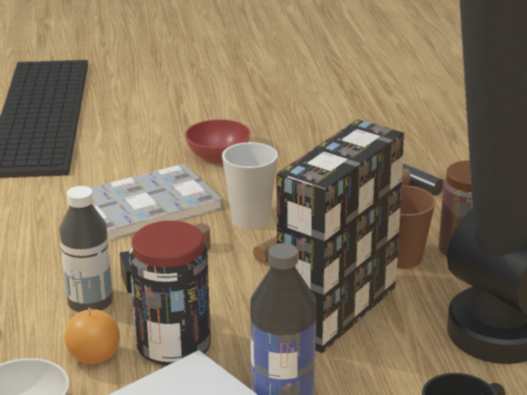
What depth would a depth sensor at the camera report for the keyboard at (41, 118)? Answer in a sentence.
The keyboard at (41, 118) sits about 1.91 meters away.
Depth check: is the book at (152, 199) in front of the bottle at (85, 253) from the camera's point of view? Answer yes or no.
no
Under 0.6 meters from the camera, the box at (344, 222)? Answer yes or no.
no
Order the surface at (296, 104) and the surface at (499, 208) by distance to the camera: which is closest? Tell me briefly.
Should be the surface at (499, 208).
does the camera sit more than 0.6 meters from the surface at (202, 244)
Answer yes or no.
yes
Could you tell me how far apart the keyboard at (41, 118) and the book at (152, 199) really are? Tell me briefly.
roughly 0.35 meters
